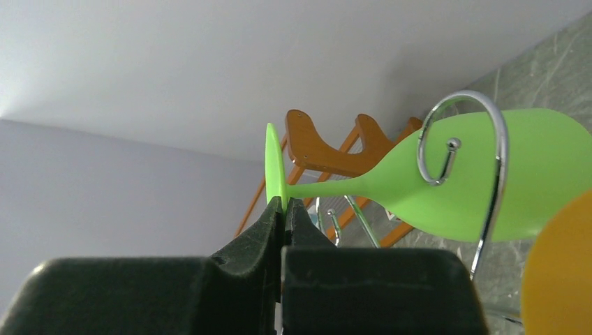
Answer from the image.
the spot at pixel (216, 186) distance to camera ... 895 millimetres
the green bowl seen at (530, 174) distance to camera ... 145 millimetres
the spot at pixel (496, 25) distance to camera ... 419 millimetres
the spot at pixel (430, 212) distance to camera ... 159 millimetres
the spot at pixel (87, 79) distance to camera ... 589 millimetres
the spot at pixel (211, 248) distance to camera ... 832 millimetres
